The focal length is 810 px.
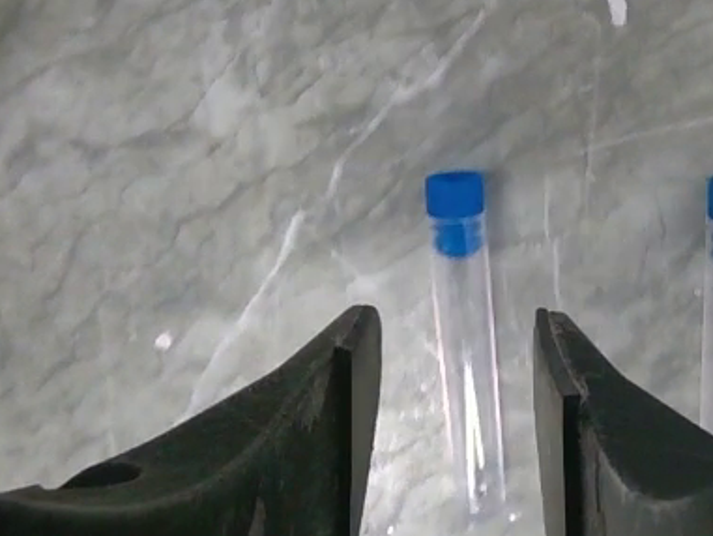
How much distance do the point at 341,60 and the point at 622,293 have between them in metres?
0.081

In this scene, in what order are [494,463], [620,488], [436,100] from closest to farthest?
[620,488], [436,100], [494,463]

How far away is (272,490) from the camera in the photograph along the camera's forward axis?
8.7 centimetres

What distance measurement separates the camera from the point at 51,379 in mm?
211

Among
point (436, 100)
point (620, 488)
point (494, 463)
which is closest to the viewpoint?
point (620, 488)

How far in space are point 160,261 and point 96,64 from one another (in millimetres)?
46

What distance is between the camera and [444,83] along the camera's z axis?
0.567ft

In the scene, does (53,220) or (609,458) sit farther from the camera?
(53,220)

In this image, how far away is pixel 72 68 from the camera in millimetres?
187

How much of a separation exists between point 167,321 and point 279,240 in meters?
0.034

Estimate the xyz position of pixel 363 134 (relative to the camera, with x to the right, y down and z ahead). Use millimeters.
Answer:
(2, -29, 179)

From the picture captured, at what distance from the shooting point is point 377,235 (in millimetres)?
186

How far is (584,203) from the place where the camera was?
0.574 ft

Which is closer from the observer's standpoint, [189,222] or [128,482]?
[128,482]

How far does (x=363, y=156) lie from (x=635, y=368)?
3.14 inches

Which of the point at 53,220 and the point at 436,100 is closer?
the point at 436,100

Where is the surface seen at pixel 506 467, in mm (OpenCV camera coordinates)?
(37, 49, 198)

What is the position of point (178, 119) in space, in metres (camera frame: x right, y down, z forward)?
(-0.038, -0.033, 0.186)

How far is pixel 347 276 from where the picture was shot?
190 mm

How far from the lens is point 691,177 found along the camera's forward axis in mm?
169

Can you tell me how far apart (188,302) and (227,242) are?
18 mm

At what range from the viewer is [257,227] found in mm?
190

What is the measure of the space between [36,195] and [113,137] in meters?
0.023
